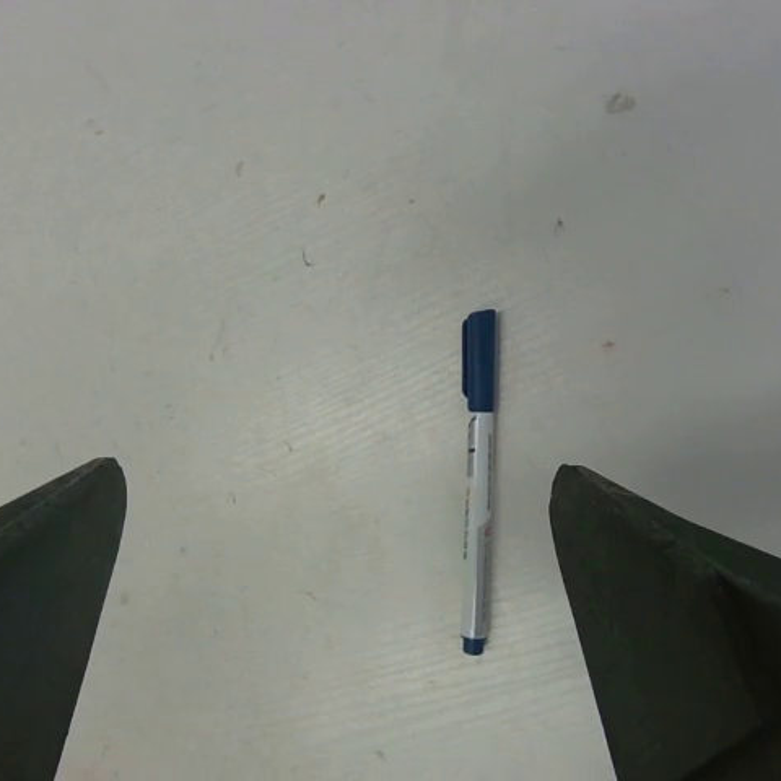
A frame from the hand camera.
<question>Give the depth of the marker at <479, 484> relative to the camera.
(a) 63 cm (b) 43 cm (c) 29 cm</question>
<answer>c</answer>
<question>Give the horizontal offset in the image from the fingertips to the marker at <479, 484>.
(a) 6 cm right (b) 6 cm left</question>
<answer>a</answer>
